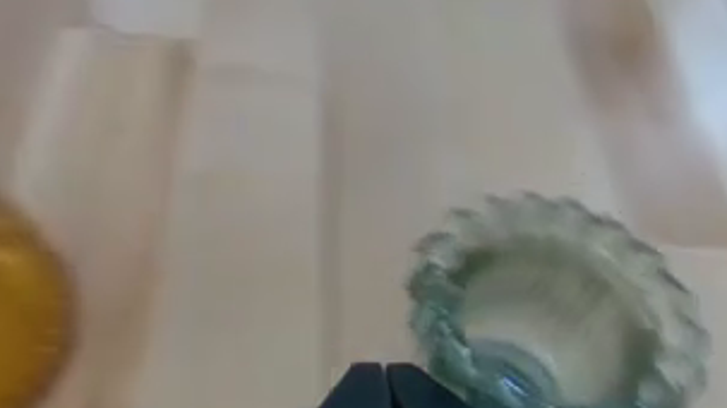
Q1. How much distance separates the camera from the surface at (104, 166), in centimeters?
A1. The camera is 23 cm from the surface at (104, 166).

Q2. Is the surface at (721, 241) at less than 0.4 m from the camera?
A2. yep

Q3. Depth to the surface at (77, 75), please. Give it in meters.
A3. It's roughly 0.26 m from the lens.

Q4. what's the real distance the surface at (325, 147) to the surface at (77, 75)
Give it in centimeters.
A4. Estimated: 9 cm.

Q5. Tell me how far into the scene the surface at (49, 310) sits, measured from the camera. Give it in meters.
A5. The depth is 0.19 m.

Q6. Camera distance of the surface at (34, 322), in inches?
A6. 7 in.

